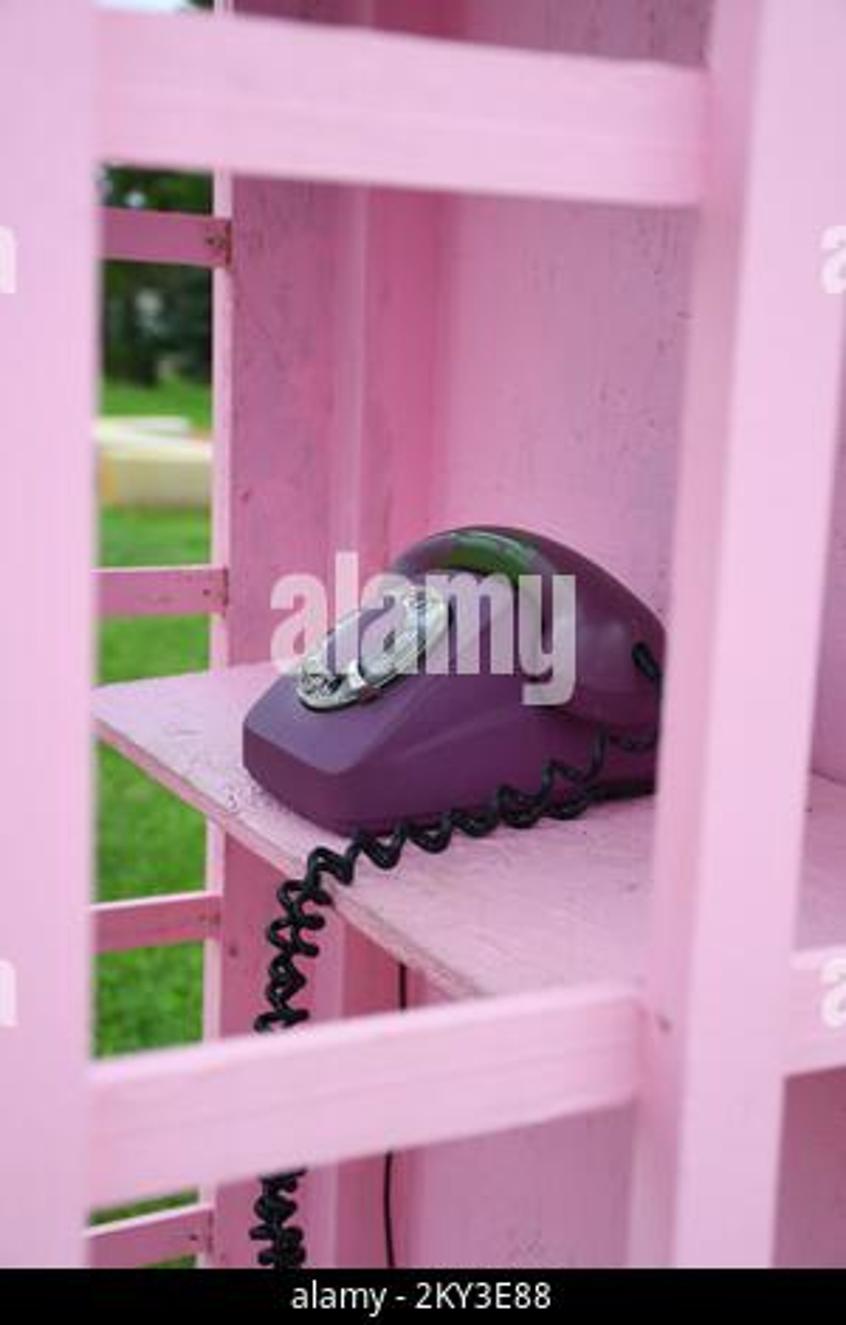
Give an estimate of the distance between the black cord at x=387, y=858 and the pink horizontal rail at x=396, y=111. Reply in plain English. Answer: The distance separating the black cord at x=387, y=858 and the pink horizontal rail at x=396, y=111 is roughly 0.57 metres.
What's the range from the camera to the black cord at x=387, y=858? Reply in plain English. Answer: Along the camera's viewing axis, the black cord at x=387, y=858 is 1.49 metres out.
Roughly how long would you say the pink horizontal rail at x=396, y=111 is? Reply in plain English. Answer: Judging from the image, the pink horizontal rail at x=396, y=111 is about 0.24 metres long.
